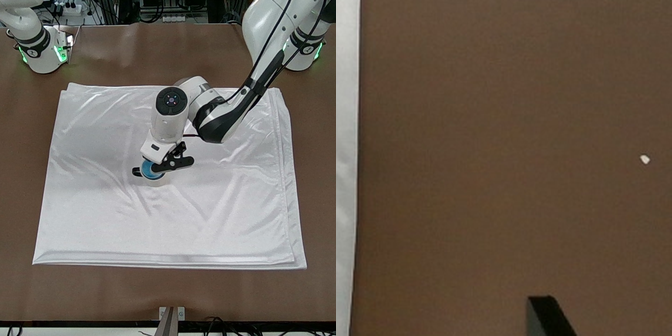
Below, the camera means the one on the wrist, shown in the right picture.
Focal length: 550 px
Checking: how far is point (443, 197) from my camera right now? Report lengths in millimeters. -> 580 millimeters
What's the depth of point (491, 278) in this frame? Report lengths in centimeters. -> 61.9 centimeters
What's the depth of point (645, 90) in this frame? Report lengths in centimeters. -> 58.6 centimeters
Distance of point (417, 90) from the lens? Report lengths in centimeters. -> 54.1 centimeters
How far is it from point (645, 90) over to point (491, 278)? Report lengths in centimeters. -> 25.4 centimeters
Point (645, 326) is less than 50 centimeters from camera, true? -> no
